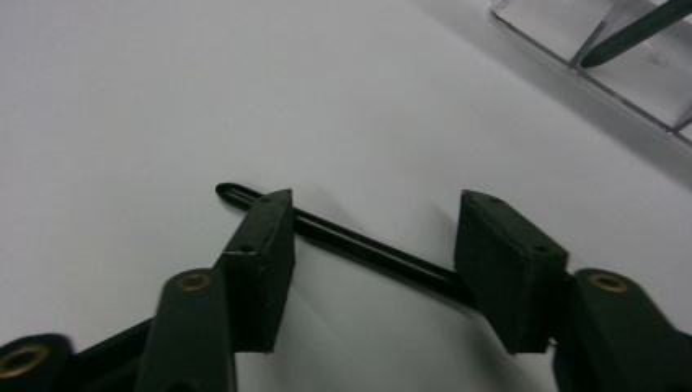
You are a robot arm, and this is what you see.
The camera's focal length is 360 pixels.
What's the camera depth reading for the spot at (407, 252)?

4.2 in

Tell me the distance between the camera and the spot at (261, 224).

3.0 in

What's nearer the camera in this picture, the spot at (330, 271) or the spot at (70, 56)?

The spot at (330, 271)

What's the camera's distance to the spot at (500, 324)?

2.9 in

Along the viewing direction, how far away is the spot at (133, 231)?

4.3 in

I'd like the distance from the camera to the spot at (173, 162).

4.7 in

